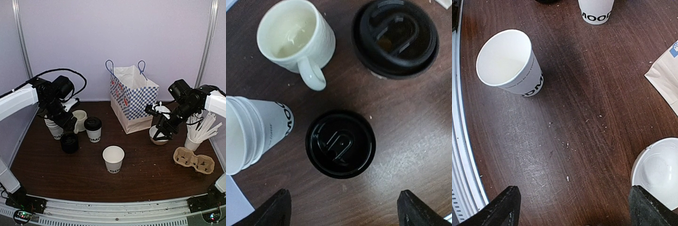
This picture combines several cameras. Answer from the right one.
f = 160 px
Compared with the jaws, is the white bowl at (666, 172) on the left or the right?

right

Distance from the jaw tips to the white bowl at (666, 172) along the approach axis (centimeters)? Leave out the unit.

11.1

